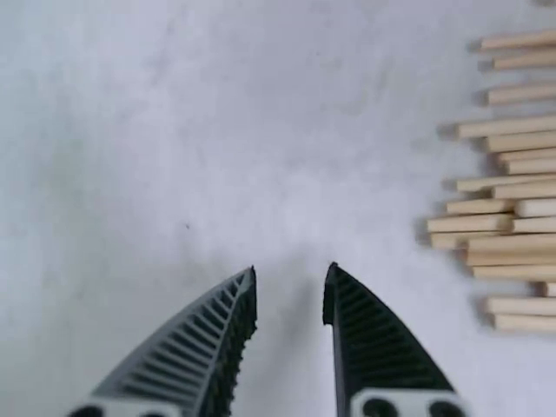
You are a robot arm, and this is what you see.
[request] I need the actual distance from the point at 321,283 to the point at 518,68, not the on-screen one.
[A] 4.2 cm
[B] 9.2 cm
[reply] B
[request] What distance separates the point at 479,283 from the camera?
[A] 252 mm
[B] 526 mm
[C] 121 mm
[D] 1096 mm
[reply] C
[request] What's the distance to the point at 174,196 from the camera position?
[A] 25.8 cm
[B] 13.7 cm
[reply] B
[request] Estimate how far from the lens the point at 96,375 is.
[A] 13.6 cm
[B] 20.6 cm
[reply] A
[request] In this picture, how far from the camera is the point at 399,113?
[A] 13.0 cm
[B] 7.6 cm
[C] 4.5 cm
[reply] A
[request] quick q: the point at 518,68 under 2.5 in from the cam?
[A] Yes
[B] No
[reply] B
